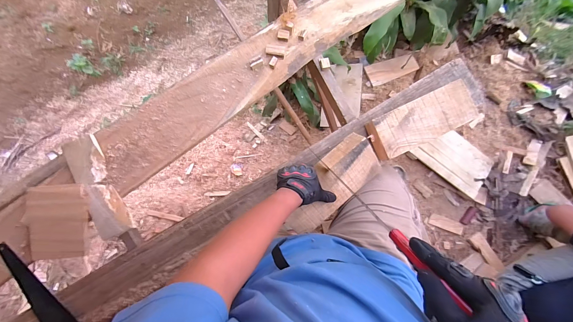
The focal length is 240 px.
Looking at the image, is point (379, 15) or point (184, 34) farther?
point (184, 34)

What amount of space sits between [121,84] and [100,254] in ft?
4.362

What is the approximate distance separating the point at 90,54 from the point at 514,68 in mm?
3033

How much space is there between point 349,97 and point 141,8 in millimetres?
1834

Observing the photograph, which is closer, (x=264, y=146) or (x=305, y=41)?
(x=305, y=41)

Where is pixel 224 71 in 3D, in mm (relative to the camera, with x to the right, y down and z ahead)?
(-184, -267, 726)

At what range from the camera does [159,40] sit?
2.048 metres

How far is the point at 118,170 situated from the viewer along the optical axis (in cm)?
70.6

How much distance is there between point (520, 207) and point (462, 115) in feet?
3.508

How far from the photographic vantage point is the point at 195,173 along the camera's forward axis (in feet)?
4.769

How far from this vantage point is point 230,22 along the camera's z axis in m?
1.345

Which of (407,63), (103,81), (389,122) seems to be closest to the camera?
(389,122)

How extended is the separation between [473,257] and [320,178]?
121.9 centimetres

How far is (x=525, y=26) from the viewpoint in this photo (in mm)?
1828

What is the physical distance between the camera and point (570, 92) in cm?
156.6

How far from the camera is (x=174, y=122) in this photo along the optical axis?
717 millimetres

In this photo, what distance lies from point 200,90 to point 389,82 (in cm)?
115.4

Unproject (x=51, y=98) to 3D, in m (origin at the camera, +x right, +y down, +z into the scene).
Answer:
(-1.765, -0.470, 1.826)

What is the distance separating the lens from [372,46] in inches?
42.81

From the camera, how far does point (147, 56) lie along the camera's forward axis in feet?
6.691

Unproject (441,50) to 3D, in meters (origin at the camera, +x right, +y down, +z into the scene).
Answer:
(0.982, -0.703, 1.544)

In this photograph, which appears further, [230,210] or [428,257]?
[230,210]

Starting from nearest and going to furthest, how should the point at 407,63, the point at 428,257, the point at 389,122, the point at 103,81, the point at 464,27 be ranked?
the point at 428,257
the point at 389,122
the point at 407,63
the point at 464,27
the point at 103,81
